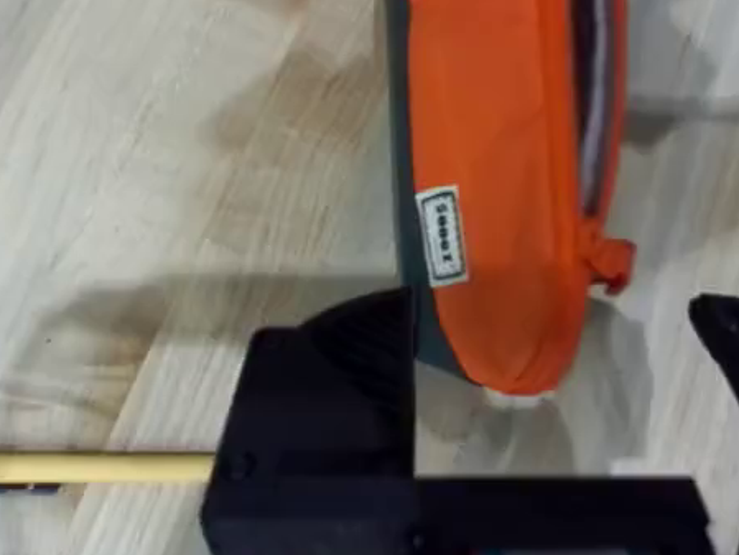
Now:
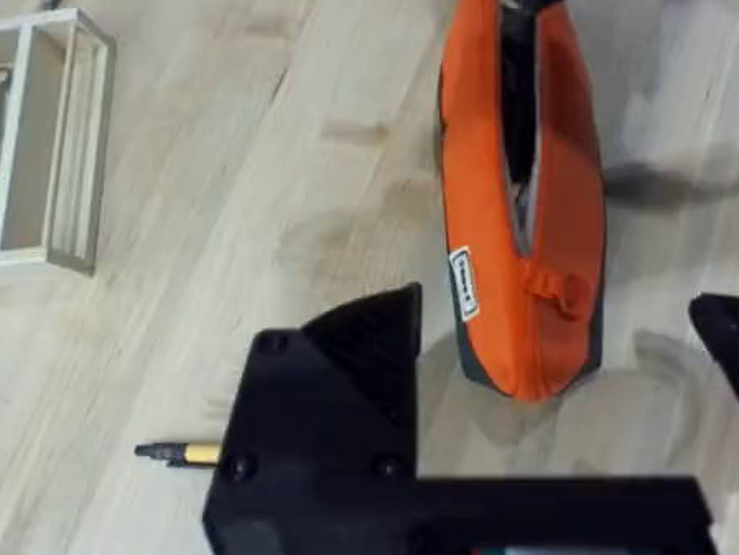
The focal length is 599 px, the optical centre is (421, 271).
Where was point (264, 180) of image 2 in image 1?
[102, 35]
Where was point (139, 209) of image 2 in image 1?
out of view
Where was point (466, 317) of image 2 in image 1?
[438, 281]
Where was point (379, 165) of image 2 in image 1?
[293, 46]
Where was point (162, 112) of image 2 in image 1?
out of view
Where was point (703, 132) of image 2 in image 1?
[682, 80]
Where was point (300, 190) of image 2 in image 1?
[166, 62]
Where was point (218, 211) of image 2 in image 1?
[15, 73]
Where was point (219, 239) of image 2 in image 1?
[18, 120]
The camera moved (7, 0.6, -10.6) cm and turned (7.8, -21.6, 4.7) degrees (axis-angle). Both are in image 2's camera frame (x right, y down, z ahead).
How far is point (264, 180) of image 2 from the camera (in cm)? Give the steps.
Match in image 1: (102, 35)
Lens distortion: small
Corrected for the turn = (102, 35) rotated by (-7.8, 21.6, -4.7) degrees = (348, 161)
Shift in x = 348 − 264 = 84 px
Pixels from centre = 348 − 421 = -73 px
Depth = (focal length × move right − pixels from centre × move ahead) ÷ shift = (599 × 7 − (-73) × (-10.6)) ÷ 84 = (4193 − 773.8) ÷ 84 = 3419.2 ÷ 84 = 40.7 cm
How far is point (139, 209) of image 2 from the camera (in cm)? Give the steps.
Match in image 1: out of view, so can't triangulate
Estimated depth ≈ 41.5 cm
